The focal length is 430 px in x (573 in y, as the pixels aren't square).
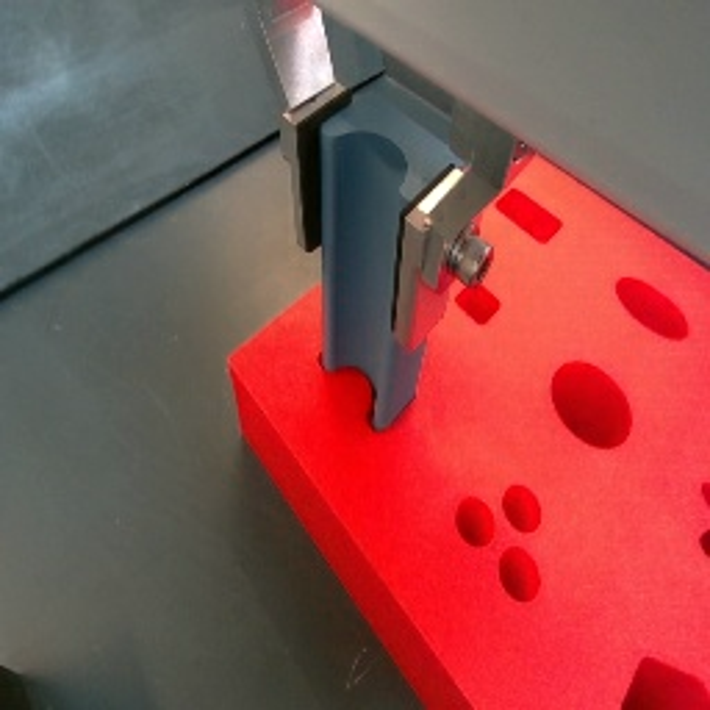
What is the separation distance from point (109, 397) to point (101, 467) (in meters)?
0.03

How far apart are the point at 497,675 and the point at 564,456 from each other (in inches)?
2.95

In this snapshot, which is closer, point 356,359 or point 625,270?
point 356,359

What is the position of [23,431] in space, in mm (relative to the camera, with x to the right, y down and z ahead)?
(-173, 31, 229)

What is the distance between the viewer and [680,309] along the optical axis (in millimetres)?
227

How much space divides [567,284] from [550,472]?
9.1 cm

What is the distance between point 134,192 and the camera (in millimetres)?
307

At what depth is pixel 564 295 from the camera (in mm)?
227

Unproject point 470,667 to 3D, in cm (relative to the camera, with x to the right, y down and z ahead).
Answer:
(4.1, 7.8, 14.3)

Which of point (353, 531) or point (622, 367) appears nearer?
point (353, 531)

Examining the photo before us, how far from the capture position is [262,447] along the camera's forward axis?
21.7cm

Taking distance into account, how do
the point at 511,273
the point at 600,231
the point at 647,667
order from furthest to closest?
the point at 600,231
the point at 511,273
the point at 647,667

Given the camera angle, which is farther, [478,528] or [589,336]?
[589,336]

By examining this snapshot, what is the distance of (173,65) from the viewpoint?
1.062 ft

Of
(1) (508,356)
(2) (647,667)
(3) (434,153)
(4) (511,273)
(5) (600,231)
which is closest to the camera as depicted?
(3) (434,153)

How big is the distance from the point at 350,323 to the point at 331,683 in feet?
0.38

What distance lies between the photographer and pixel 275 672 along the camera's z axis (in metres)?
0.18

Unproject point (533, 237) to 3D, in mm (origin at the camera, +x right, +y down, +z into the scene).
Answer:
(118, -56, 272)

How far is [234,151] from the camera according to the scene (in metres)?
0.35

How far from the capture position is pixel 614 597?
155mm

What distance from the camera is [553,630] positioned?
0.15 meters

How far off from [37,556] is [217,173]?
0.762 ft

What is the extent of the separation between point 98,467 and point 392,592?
0.16 metres
